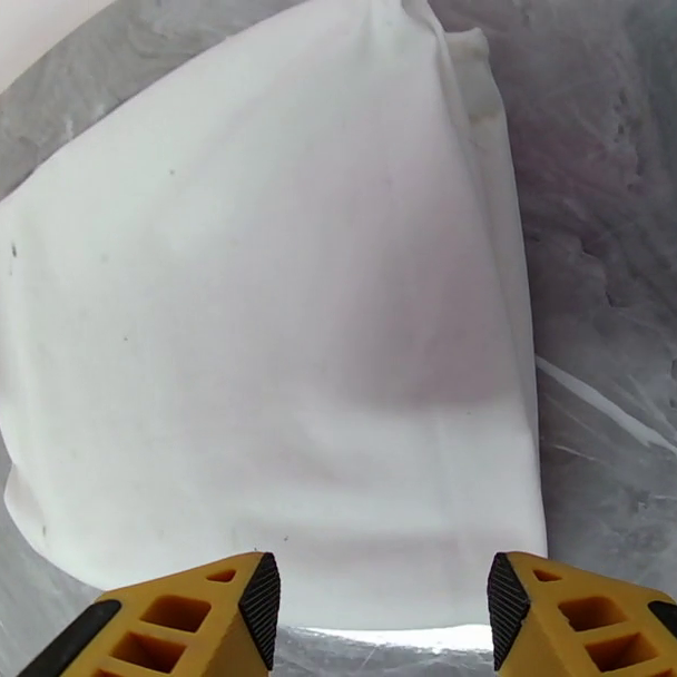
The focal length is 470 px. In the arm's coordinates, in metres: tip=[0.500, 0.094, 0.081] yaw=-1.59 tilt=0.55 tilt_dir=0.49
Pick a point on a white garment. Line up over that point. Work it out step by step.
White garment: pixel (252, 300)
Spot straight below the gripper: (447, 483)
Error right in the image ≈ -0.055 m
Error up in the image ≈ 0.062 m
Image right, in the arm's axes = (cos(yaw), sin(yaw)) = (cos(-1.59), sin(-1.59)) = (-0.019, -1.000)
Image up, in the arm's axes = (-sin(yaw), cos(yaw)) = (1.000, -0.019)
Move = error right · image right + error up · image up = -0.055 · (-0.019, -1.000) + 0.062 · (1.000, -0.019) = (0.063, 0.054) m
New position = tip + move = (0.500, 0.094) + (0.063, 0.054) = (0.563, 0.148) m
Distance to move = √(0.063² + 0.054²) = 0.083 m
Lined up to begin with (within 0.02 m)? 0.083 ≥ 0.02, so no
